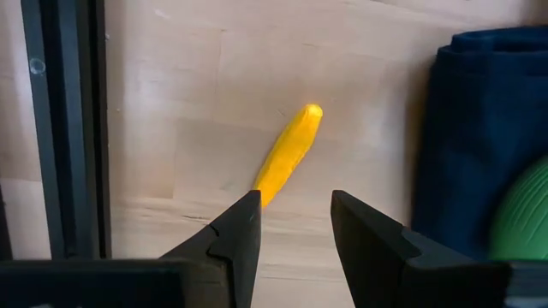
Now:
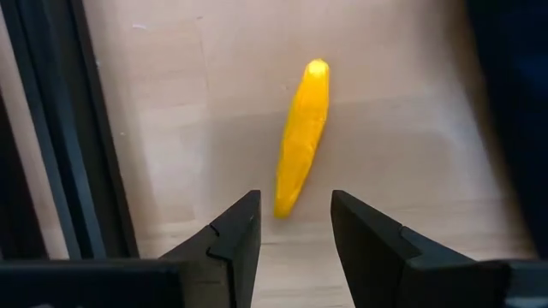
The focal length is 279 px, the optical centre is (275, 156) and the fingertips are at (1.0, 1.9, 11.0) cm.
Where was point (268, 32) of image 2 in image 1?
[281, 66]
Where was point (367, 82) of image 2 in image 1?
[345, 130]
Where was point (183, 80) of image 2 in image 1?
[192, 80]
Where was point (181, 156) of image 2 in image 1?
[172, 143]
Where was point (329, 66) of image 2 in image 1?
[322, 112]
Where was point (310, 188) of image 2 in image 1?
[280, 195]
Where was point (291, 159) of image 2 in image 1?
[273, 175]
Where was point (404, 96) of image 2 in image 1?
[366, 146]
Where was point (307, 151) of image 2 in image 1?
[287, 172]
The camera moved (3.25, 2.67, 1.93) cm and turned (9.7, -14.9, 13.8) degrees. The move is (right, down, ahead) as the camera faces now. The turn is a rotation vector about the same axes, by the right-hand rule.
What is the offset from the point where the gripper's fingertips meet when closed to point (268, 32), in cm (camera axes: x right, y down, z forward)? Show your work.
Same point in image 1: (281, 66)
Lens distortion: small
With the camera's turn undone = (281, 66) rotated by (-9.7, 14.9, -13.8) degrees = (337, 106)
Parallax in y = 106 - 32 = 74 px
Pixels from centre = 106 - 156 = -50 px
Depth = (focal length × move down - pixels from centre × move ahead) / parallax = (279 × 2.67 - (-50) × 1.93) / 74 = (744.93 - (-96.5)) / 74 = 841.43 / 74 = 11.4 cm
Right of the camera = (x - centre x) × depth / focal length = (268 - 275) × 11.4 / 279 = -0.3 cm
Down from the camera = (y - centre y) × depth / focal length = (32 - 156) × 11.4 / 279 = -5.1 cm
From the fingertips = (right, down, depth) - fingertips = (-0.3, -5.1, 11.4) - (1.0, 1.9, 11.0) = (-1.3, -7.0, 0.4) cm
Between the fingers? no
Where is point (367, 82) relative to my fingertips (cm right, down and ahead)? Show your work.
Same point in image 1: (345, 130)
Lens distortion: small
With the camera's turn undone = (345, 130) rotated by (-9.7, 14.9, -13.8) degrees = (425, 150)
Parallax in y = 150 - 82 = 68 px
Pixels from centre = 150 - 156 = -6 px
Depth = (focal length × move down - pixels from centre × move ahead) / parallax = (279 × 2.67 - (-6) × 1.93) / 68 = (744.93 - (-11.58)) / 68 = 756.51 / 68 = 11.1 cm
Right of the camera = (x - centre x) × depth / focal length = (367 - 275) × 11.1 / 279 = 3.7 cm
Down from the camera = (y - centre y) × depth / focal length = (82 - 156) × 11.1 / 279 = -2.9 cm
From the fingertips = (right, down, depth) - fingertips = (3.7, -2.9, 11.1) - (1.0, 1.9, 11.0) = (2.7, -4.8, 0.1) cm
Between the fingers? no
